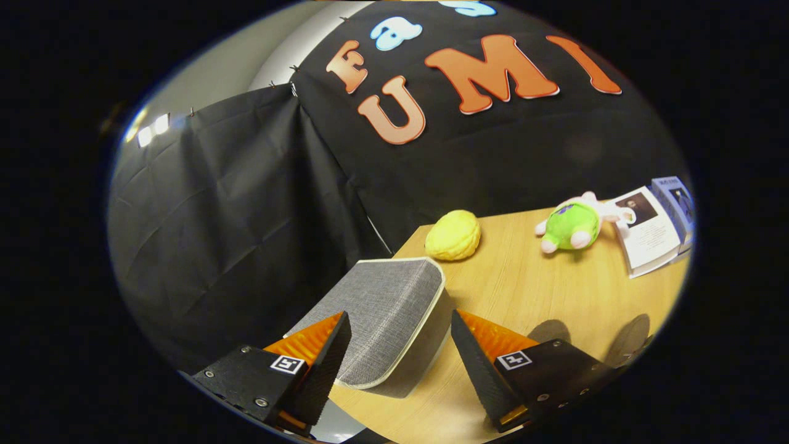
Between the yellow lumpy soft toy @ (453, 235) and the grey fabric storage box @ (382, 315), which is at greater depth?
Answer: the yellow lumpy soft toy
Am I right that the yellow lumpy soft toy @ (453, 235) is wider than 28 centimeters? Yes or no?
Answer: no
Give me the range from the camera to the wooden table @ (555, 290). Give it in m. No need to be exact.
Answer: 0.30 meters
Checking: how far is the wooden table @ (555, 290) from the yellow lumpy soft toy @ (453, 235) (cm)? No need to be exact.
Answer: 30 centimeters
